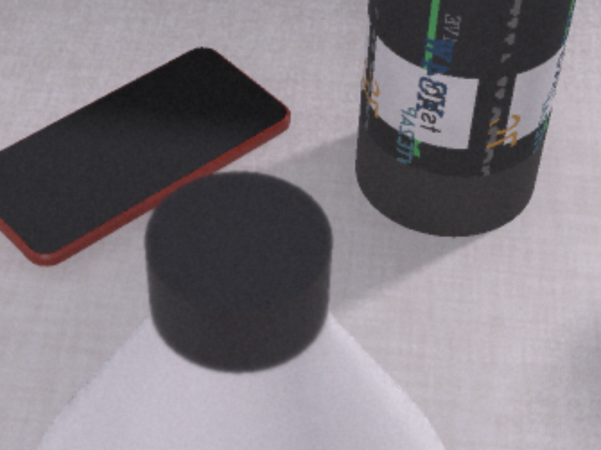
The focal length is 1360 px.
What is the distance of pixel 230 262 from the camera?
21.3 cm

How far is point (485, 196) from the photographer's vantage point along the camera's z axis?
622 millimetres

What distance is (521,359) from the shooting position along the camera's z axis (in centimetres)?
59.2

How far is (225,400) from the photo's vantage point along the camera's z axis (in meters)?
0.222

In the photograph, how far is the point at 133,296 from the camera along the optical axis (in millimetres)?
609

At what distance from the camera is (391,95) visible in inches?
23.39

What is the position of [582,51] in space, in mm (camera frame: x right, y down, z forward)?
(151, -93, 734)

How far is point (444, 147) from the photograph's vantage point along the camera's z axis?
598mm

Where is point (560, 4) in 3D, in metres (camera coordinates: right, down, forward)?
(0.106, -0.090, 0.556)

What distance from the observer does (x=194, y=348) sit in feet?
0.708

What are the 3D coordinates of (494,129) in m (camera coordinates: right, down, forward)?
(0.084, -0.041, 0.591)

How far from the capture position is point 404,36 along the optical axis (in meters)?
0.567
